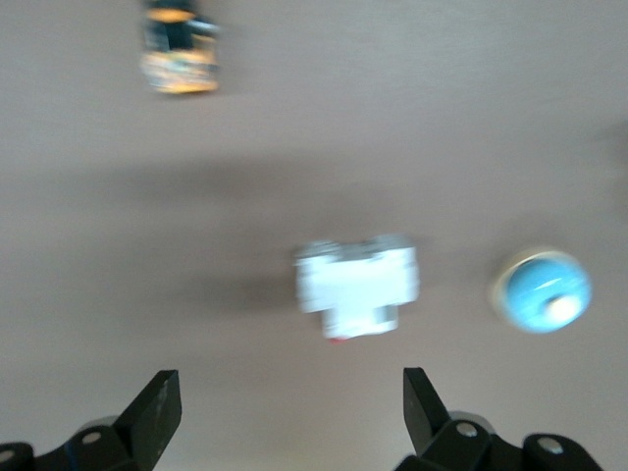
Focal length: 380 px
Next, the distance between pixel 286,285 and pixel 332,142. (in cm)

11.7cm

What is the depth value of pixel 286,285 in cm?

30.5cm

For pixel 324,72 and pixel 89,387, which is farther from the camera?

pixel 89,387

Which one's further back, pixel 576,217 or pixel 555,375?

pixel 555,375

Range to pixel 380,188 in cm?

28.1cm

